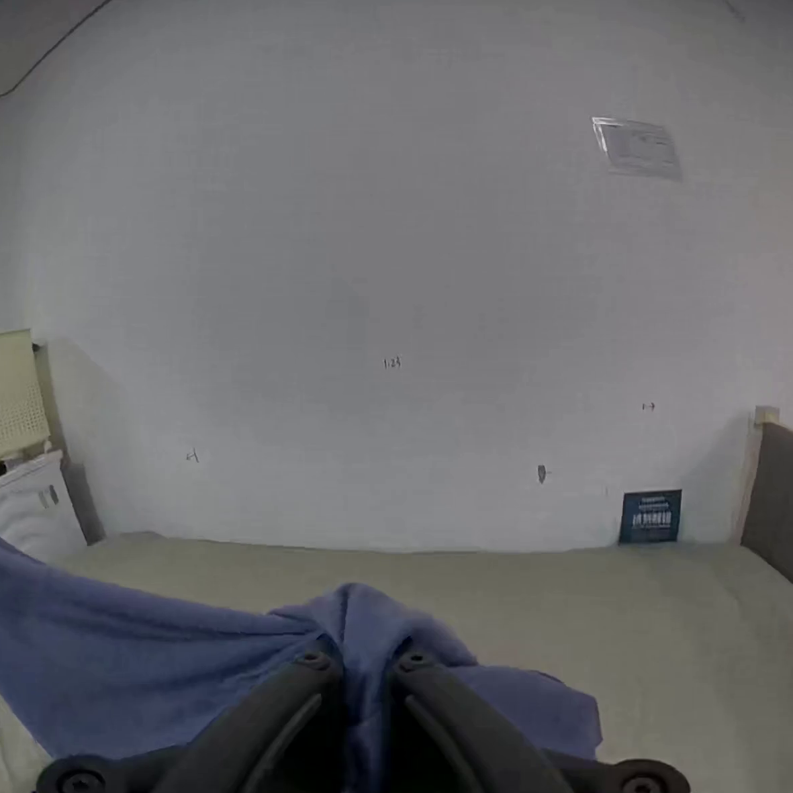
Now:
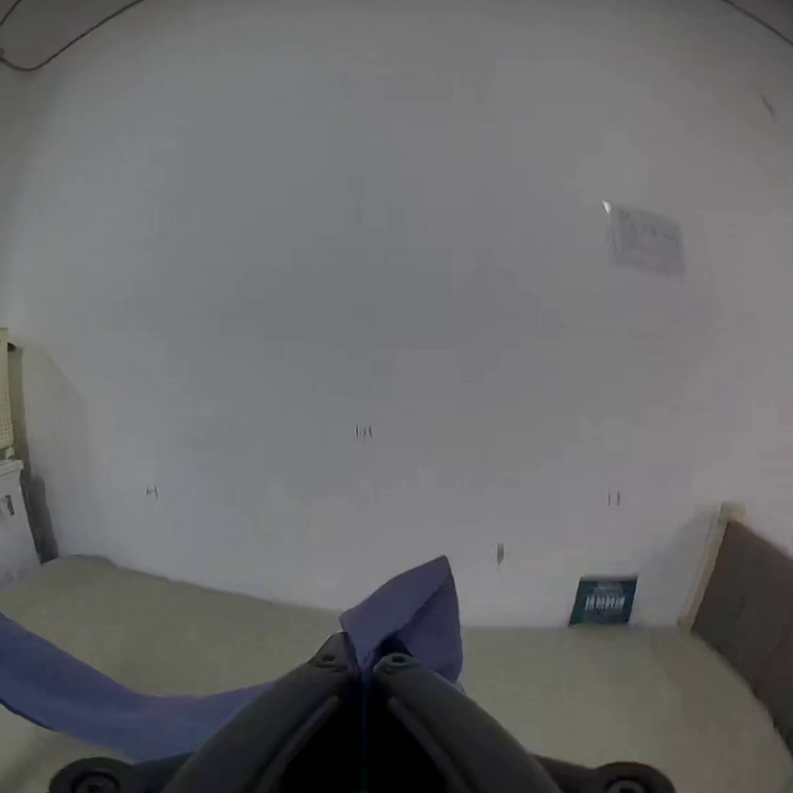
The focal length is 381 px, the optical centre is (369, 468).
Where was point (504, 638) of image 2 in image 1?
[555, 559]
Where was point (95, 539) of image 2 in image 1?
[140, 516]
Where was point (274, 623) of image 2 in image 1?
[325, 567]
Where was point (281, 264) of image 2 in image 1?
[288, 218]
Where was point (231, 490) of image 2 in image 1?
[269, 442]
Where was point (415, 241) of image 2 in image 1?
[416, 177]
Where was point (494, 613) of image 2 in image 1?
[543, 536]
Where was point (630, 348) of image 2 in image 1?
[644, 256]
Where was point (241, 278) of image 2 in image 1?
[252, 237]
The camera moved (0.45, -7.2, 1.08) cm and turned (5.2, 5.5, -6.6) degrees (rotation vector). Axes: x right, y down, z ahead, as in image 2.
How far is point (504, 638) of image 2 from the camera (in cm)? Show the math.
Match in image 1: (555, 559)
Lens distortion: too large to triangulate
Depth ≈ 81.3 cm
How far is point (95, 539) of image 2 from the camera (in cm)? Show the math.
Match in image 1: (140, 516)
Lens distortion: too large to triangulate
Depth ≈ 108.1 cm
